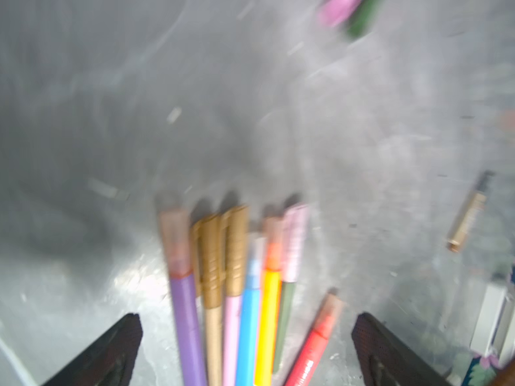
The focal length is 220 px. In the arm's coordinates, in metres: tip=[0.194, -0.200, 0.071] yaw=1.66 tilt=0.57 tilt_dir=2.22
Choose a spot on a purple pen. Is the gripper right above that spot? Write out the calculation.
Purple pen: at (173, 219)
Spot straight below the gripper: (206, 273)
Offset right in the picture ≈ -0.017 m
Offset up in the picture ≈ 0.033 m
Picture right, in the arm's axes = (cos(yaw), sin(yaw)) = (cos(1.66), sin(1.66)) = (-0.089, 0.996)
Picture up, in the arm's axes = (-sin(yaw), cos(yaw)) = (-0.996, -0.089)
Move = offset right * picture right + offset up * picture up = -0.017 * (-0.089, 0.996) + 0.033 * (-0.996, -0.089) = (-0.031, -0.020) m
Target = tip + move = (0.194, -0.200) + (-0.031, -0.020) = (0.163, -0.220) m
Length of the move = sqrt((-0.031)^2 + (-0.020)^2) = 0.037 m
Lined up (within 0.02 m)? 0.037 >= 0.02, so no
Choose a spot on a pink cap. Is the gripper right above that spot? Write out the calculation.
Pink cap: at (296, 215)
Spot straight below the gripper: (206, 273)
Offset right in the picture ≈ 0.071 m
Offset up in the picture ≈ 0.027 m
Picture right, in the arm's axes = (cos(yaw), sin(yaw)) = (cos(1.66), sin(1.66)) = (-0.089, 0.996)
Picture up, in the arm's axes = (-sin(yaw), cos(yaw)) = (-0.996, -0.089)
Move = offset right * picture right + offset up * picture up = 0.071 * (-0.089, 0.996) + 0.027 * (-0.996, -0.089) = (-0.033, 0.068) m
Target = tip + move = (0.194, -0.200) + (-0.033, 0.068) = (0.161, -0.132) m
Length of the move = sqrt((-0.033)^2 + 0.068^2) = 0.076 m
Lined up (within 0.02 m)? 0.076 >= 0.02, so no
